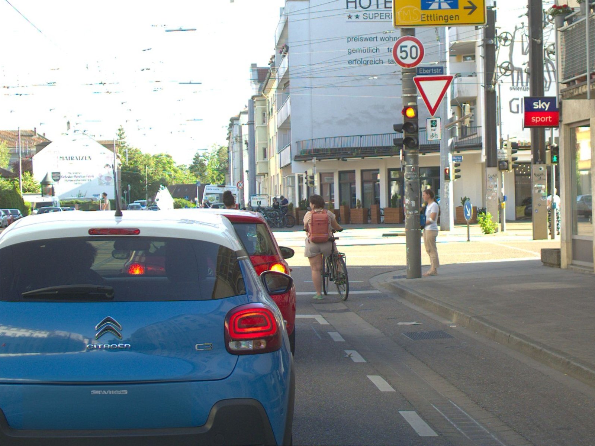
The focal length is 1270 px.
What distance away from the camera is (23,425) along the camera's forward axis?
5486mm

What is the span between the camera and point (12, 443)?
5453mm

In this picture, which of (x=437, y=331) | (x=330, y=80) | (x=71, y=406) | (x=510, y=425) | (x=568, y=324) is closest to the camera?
(x=71, y=406)

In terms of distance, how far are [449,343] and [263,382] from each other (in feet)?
27.3

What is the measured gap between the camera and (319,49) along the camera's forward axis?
74002 millimetres

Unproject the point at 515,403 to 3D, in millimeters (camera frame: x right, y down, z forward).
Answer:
(1663, 1369, 9734)

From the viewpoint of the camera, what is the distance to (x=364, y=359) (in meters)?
12.7

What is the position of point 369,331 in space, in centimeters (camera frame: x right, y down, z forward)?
(89, 133, 1569)

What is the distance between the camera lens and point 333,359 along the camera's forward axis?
12626mm

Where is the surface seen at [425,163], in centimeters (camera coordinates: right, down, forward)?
(693, -319, 6905)

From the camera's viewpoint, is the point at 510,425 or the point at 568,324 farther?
the point at 568,324

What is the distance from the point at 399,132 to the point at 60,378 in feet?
228

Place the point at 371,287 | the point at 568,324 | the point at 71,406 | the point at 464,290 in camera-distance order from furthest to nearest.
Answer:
the point at 371,287, the point at 464,290, the point at 568,324, the point at 71,406

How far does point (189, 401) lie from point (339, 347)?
822 centimetres

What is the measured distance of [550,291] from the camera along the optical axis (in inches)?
709

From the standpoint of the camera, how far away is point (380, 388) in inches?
417

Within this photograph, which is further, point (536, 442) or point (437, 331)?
point (437, 331)

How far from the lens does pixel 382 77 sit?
74108mm

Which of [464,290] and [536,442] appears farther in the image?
[464,290]

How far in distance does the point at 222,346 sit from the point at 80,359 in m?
0.62

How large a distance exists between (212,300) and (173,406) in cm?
49

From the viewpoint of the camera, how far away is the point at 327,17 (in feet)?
242

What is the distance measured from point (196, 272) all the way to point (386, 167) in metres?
65.9
